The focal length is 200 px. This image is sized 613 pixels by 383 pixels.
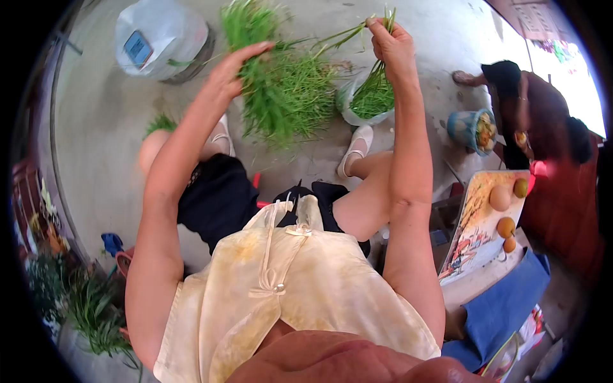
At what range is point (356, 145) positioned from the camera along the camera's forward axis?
782 millimetres

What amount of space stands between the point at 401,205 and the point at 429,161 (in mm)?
97

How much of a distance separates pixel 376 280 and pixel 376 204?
9.19 inches

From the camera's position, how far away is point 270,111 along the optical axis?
31.3 cm

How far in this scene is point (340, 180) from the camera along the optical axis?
887 millimetres

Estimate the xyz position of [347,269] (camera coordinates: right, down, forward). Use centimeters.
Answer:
(5.3, 11.4, 25.5)

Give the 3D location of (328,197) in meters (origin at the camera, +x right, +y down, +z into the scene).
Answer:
(0.052, 0.028, 0.551)

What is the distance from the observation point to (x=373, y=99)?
2.312 ft

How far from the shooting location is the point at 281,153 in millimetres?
808

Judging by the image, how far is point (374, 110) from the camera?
2.394 ft

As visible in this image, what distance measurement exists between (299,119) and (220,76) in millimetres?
521

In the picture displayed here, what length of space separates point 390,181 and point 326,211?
7.89 inches

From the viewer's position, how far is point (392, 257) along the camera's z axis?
0.879 ft

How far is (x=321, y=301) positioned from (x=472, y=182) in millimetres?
451

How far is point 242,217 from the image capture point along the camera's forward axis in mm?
486

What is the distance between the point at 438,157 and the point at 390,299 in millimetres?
973

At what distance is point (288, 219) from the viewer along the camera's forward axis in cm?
45.7

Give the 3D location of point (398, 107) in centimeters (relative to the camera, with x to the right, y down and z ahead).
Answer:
(14.7, -13.2, 28.1)
